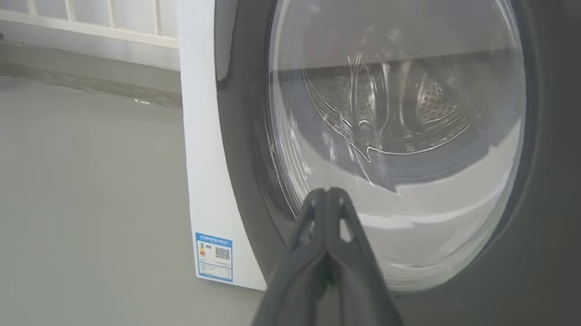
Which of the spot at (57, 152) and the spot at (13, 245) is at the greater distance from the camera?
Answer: spot at (57, 152)
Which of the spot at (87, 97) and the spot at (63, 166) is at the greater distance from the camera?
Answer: spot at (87, 97)
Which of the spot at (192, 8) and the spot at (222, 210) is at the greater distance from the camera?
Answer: spot at (222, 210)
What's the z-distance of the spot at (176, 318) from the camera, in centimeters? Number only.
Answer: 62
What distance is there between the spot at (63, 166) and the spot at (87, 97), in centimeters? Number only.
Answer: 54
